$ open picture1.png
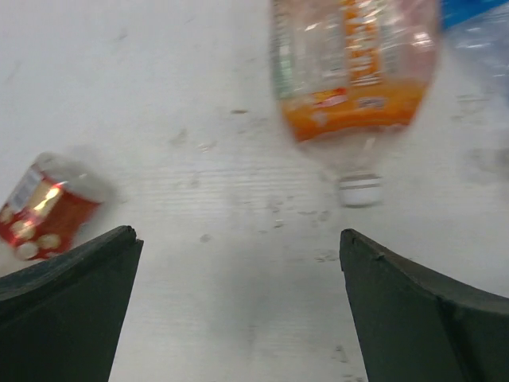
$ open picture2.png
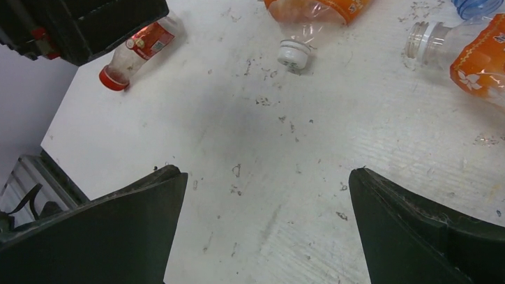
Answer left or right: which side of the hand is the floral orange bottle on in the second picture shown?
Right
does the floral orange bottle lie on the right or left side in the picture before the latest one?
Right
